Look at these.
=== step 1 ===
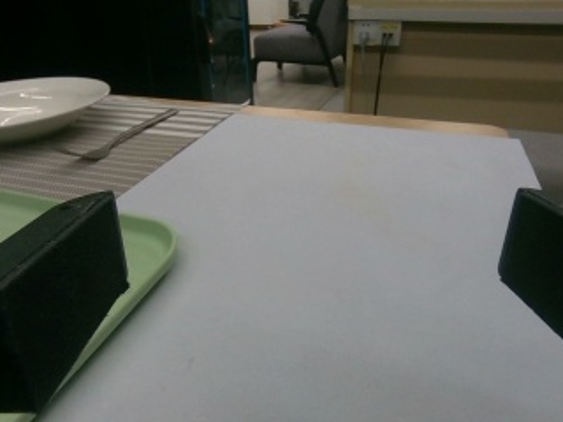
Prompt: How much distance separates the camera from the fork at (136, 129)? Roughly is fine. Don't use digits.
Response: forty-four centimetres

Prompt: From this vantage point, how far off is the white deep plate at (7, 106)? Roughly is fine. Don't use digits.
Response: forty-nine centimetres

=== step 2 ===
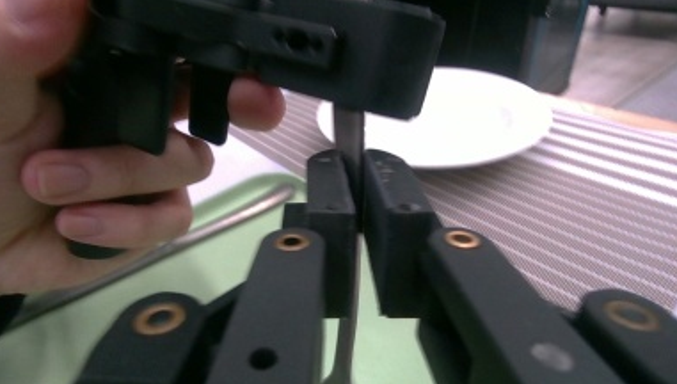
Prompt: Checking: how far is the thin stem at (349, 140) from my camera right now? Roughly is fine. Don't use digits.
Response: ten centimetres

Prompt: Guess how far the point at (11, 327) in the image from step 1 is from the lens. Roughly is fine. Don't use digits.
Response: six centimetres

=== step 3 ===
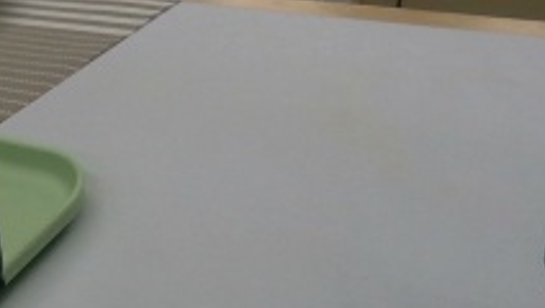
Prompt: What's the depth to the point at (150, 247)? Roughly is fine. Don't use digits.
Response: twenty-one centimetres

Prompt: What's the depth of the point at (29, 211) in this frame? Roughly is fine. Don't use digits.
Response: twenty-three centimetres

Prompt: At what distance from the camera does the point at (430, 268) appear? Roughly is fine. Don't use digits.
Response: twenty-one centimetres

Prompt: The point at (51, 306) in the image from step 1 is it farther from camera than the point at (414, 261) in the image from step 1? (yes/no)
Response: no

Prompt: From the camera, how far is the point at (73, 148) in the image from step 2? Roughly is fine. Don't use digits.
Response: thirteen centimetres

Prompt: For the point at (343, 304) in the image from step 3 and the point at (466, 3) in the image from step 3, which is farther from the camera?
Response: the point at (466, 3) in the image from step 3

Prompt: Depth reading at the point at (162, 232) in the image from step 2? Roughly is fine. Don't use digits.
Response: fourteen centimetres

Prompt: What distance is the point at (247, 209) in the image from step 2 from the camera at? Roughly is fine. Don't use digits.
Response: thirty-one centimetres

